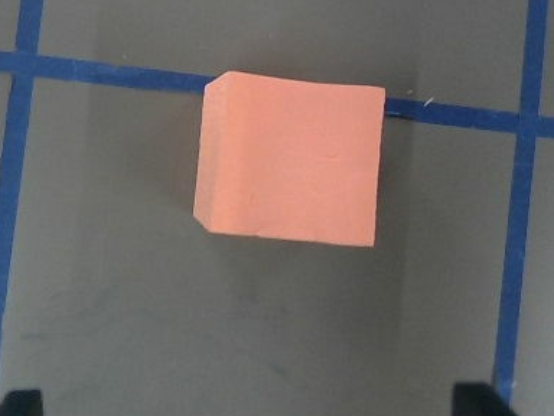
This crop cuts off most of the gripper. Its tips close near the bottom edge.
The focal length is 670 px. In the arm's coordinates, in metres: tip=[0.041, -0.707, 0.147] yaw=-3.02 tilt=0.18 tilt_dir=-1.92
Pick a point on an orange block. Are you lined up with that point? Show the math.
Orange block: at (287, 168)
Going straight down, the gripper lands at: (196, 307)
Offset right in the image ≈ 0.028 m
Offset up in the image ≈ 0.060 m
Image right, in the arm's axes = (cos(yaw), sin(yaw)) = (cos(-3.02), sin(-3.02)) = (-0.993, -0.121)
Image up, in the arm's axes = (-sin(yaw), cos(yaw)) = (0.121, -0.993)
Move = offset right · image right + offset up · image up = 0.028 · (-0.993, -0.121) + 0.060 · (0.121, -0.993) = (-0.021, -0.063) m
Goal = tip + move = (0.041, -0.707) + (-0.021, -0.063) = (0.020, -0.770) m
Length of the move = √((-0.021)² + (-0.063)²) = 0.066 m
Lined up (within 0.02 m)? 0.066 ≥ 0.02, so no
